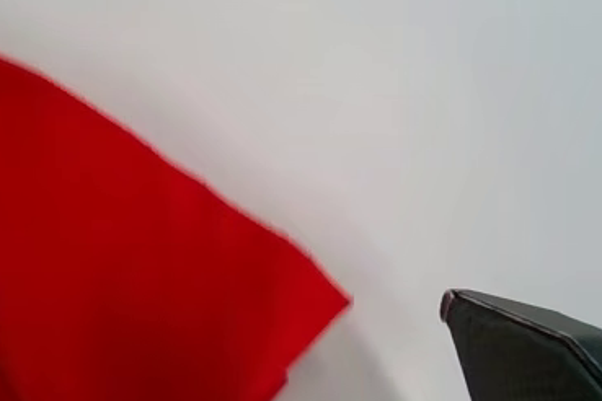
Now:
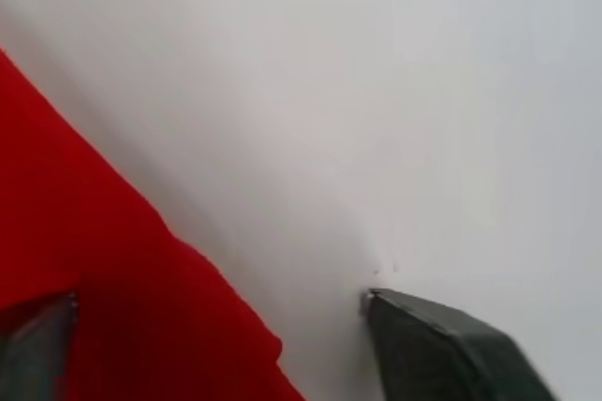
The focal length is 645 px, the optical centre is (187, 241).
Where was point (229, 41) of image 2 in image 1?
[240, 189]
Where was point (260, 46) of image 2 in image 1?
[262, 192]
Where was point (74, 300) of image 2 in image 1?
moved
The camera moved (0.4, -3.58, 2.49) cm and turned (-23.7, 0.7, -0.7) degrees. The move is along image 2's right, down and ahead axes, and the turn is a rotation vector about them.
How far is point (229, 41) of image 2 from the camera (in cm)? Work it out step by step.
In image 1: (240, 189)
Lens distortion: small
With the camera's turn undone = (240, 189) rotated by (23.7, -0.7, 0.7) degrees = (241, -105)
Disparity in y = -105 - 41 = -146 px
Pixels from centre = -105 - 241 = -346 px
Depth = (focal length * move down - pixels from centre * move ahead) / disparity = (645 * (-3.58) - (-346) * 2.49) / (-146) = (-2309.1 - (-861.54)) / (-146) = -1447.56 / (-146) = 9.9 cm
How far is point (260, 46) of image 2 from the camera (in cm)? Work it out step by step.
In image 1: (262, 192)
Lens distortion: small
With the camera's turn undone = (262, 192) rotated by (23.7, -0.7, 0.7) degrees = (266, -101)
Disparity in y = -101 - 46 = -147 px
Pixels from centre = -101 - 241 = -342 px
Depth = (focal length * move down - pixels from centre * move ahead) / disparity = (645 * (-3.58) - (-342) * 2.49) / (-147) = (-2309.1 - (-851.58)) / (-147) = -1457.52 / (-147) = 9.9 cm
